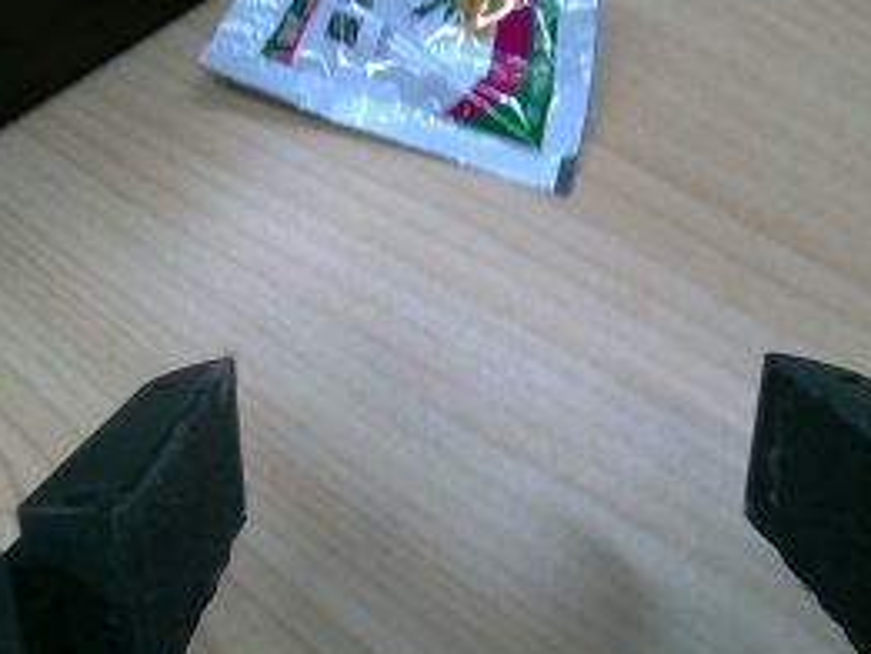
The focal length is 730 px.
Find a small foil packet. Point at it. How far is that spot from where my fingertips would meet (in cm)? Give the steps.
Where the fingertips would meet: at (493, 388), depth: about 11.2 cm
Small foil packet: at (425, 41), depth: about 16.4 cm
Forward = object depth - fingertip depth = 16.4 - 11.2 = 5.2 cm
Right of the fingertips: about -1.1 cm
Down from the fingertips: about -7.6 cm
Total distance = sqrt(forward^2 + right^2 + down^2) = sqrt(5.2^2 + (-1.1)^2 + (-7.6)^2) = 9.3 cm
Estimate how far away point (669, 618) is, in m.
0.12
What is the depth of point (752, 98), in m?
0.18
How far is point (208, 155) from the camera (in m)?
0.15
